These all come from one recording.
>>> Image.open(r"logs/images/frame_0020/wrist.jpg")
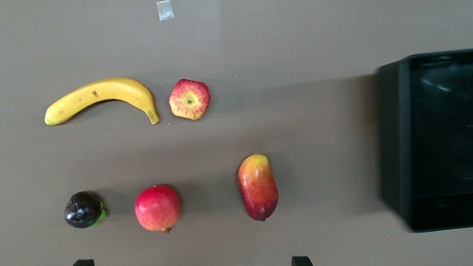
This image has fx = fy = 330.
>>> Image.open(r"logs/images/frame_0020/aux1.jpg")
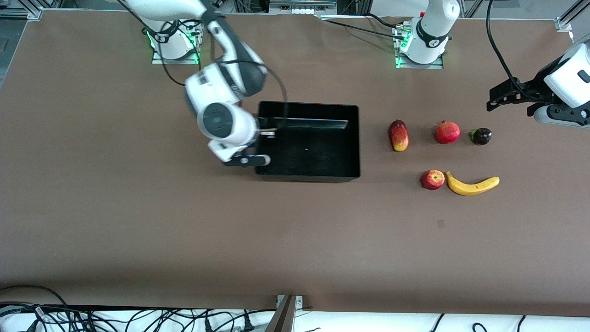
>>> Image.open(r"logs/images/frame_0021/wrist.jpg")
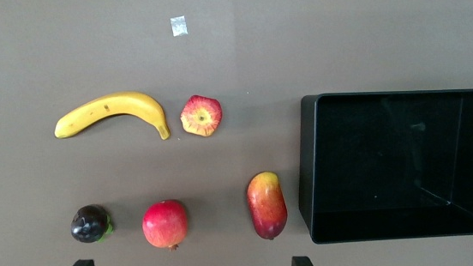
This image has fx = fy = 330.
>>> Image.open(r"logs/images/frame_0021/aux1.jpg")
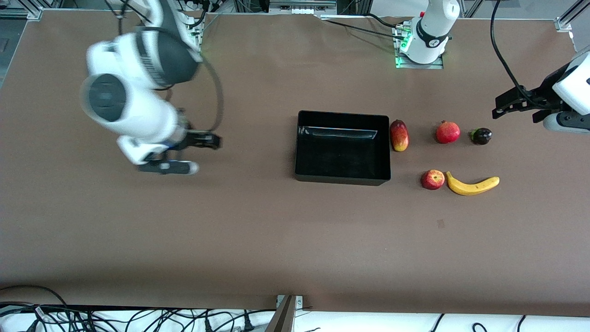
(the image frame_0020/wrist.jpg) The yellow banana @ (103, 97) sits 54.0 cm from the camera.
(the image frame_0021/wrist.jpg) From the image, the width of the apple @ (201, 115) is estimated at 6.2 cm.
